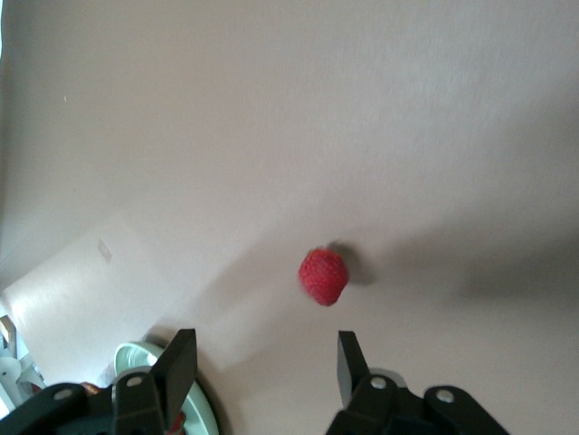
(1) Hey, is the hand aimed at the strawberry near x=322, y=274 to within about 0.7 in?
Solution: no
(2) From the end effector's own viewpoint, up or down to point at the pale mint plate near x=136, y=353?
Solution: To line up on the pale mint plate near x=136, y=353, the camera view shows the gripper should go down.
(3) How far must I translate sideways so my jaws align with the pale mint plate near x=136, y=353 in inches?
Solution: To line the gripper up with the pale mint plate near x=136, y=353, it needs to move 8 in left.
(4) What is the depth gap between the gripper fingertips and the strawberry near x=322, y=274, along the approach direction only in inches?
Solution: Along the tool axis, the strawberry near x=322, y=274 sits beyond the tool tip by 2 in.
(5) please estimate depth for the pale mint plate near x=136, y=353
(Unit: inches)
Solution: From where the picture was taken, the pale mint plate near x=136, y=353 is about 18 in away.
